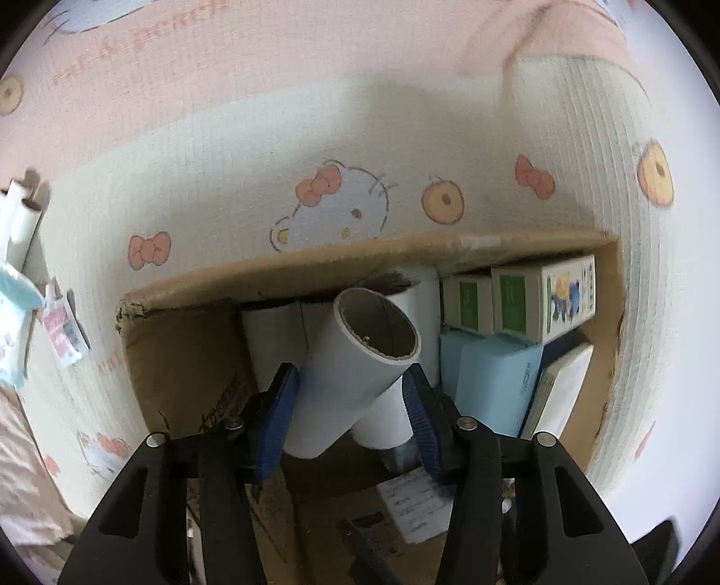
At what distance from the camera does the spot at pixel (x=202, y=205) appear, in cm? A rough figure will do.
I'd estimate 22 cm.

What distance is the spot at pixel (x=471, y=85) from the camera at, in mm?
It's 236 mm away.

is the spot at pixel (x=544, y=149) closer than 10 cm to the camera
No

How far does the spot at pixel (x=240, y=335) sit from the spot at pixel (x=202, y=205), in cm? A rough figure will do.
My estimate is 14 cm.

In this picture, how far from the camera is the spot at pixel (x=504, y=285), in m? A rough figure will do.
Estimated at 0.16 m.

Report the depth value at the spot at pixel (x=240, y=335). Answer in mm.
That's 182 mm.

